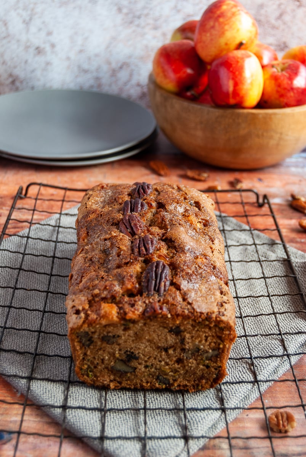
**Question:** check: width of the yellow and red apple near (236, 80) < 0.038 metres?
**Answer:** no

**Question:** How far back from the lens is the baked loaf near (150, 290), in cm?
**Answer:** Estimated at 48.6 centimetres.

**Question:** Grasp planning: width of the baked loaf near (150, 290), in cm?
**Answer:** Just about 11.9 centimetres.

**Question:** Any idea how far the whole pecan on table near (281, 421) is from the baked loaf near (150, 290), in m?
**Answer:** About 0.132 metres apart.

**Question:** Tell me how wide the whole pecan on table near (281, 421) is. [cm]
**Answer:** Roughly 1.7 centimetres.

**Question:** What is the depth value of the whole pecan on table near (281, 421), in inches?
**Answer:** 18.8 inches, roughly.

